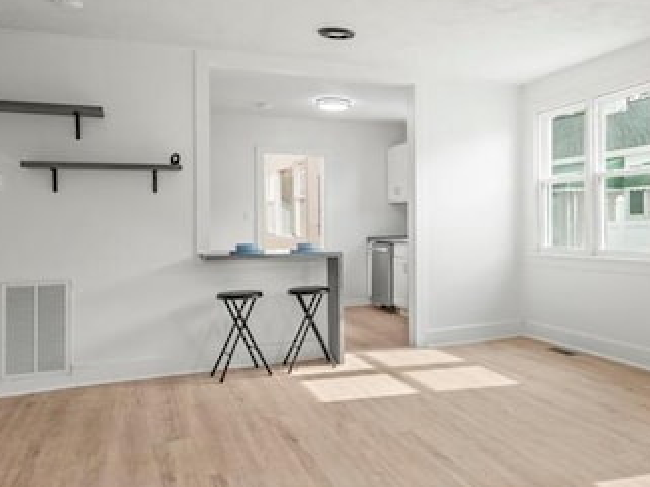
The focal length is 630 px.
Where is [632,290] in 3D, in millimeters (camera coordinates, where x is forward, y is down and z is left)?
(4799, 386, -2497)

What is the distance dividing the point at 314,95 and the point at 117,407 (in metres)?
3.92

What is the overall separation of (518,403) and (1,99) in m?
4.16

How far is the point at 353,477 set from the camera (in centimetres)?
298

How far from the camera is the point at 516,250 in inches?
246

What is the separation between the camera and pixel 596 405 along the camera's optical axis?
381 cm

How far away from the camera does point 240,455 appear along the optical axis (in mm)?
3374

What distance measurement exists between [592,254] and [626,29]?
6.33ft

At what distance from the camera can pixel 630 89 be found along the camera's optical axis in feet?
15.9

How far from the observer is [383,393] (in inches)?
173

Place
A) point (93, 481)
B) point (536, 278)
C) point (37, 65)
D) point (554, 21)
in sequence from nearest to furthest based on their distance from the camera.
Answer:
point (93, 481), point (554, 21), point (37, 65), point (536, 278)

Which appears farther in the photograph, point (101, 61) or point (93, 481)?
point (101, 61)

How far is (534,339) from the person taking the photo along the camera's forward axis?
5.99 metres

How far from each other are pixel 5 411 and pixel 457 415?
2.91m

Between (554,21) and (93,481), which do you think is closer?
(93,481)

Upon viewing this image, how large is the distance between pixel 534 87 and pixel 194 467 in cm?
467

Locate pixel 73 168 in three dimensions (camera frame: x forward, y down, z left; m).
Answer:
(4.98, -0.55, 1.77)

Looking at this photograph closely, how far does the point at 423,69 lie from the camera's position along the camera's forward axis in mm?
5730

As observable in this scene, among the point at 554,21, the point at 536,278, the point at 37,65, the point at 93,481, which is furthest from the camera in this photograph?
the point at 536,278

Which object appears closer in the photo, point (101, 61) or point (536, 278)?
point (101, 61)

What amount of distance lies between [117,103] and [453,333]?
11.4ft

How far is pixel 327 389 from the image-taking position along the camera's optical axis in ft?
15.1

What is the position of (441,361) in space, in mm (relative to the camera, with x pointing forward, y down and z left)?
(5273, 993, -1001)
